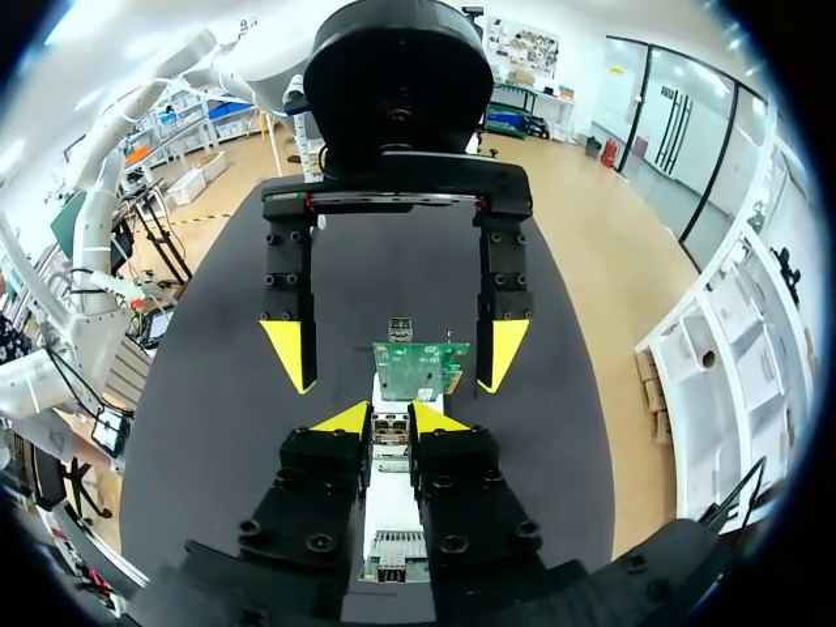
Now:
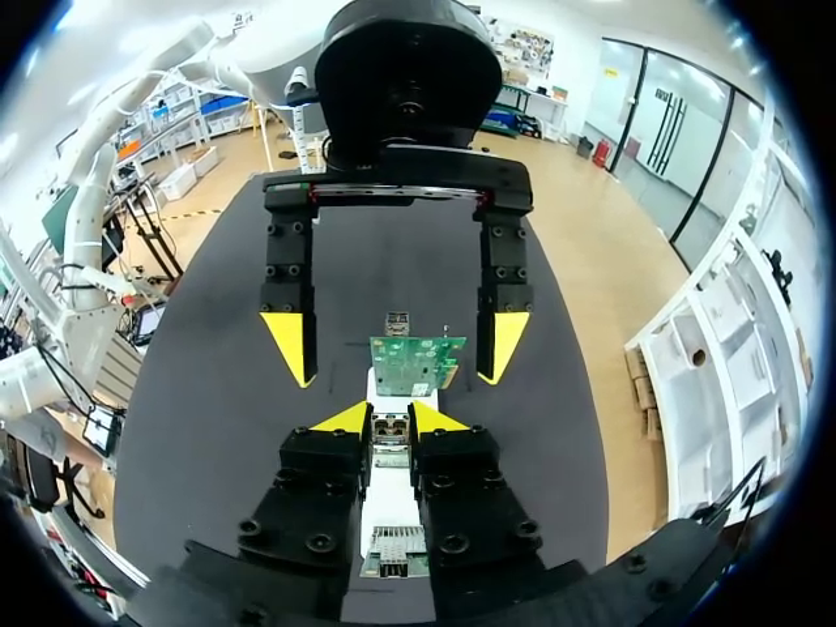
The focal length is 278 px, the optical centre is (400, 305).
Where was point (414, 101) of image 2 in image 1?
[403, 108]
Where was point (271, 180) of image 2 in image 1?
[268, 190]
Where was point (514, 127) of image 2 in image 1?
[521, 128]
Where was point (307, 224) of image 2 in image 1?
[305, 232]
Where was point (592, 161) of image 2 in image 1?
[600, 161]
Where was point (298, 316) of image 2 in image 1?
[296, 324]
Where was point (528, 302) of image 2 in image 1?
[527, 309]
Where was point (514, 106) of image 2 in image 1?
[521, 107]
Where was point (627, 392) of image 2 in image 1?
[637, 395]
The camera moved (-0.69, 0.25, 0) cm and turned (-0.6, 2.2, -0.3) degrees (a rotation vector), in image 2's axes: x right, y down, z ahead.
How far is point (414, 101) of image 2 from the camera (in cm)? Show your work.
Match in image 1: (403, 108)
Lens distortion: too large to triangulate
Depth ≈ 7.7 cm
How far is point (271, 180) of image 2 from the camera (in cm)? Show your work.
Match in image 1: (268, 190)
Lens distortion: too large to triangulate
Depth ≈ 11.6 cm
